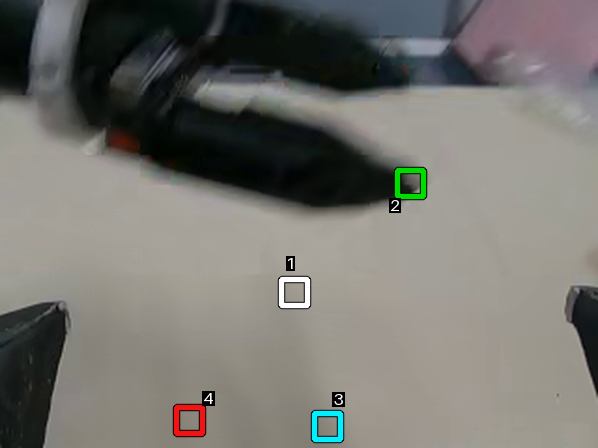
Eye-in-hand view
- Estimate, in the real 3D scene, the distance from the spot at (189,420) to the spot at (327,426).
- 66 millimeters
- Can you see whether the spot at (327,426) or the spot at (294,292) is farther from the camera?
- The spot at (294,292)
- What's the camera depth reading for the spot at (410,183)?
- 218 millimeters
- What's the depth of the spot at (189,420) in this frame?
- 347 millimeters
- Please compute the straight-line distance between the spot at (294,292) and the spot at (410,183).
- 230 millimeters
